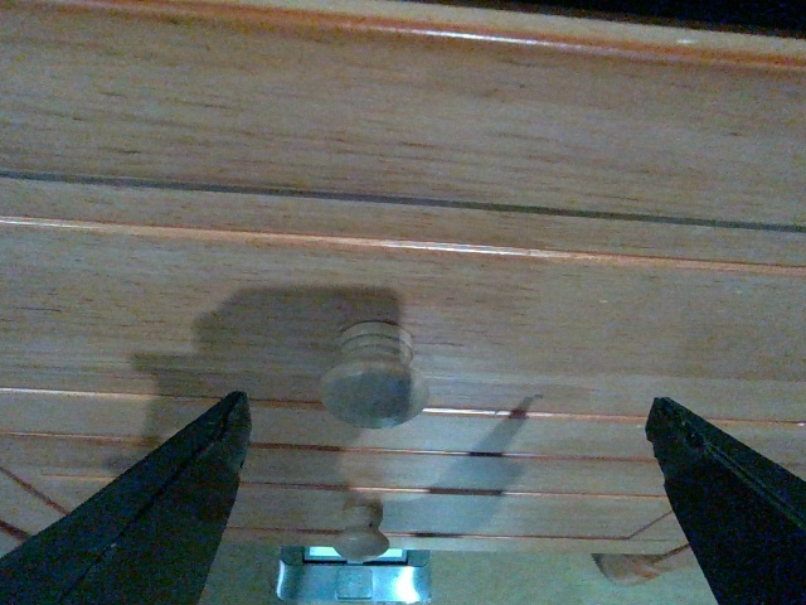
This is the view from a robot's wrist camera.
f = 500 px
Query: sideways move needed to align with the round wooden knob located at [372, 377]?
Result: 1.5 cm to the left.
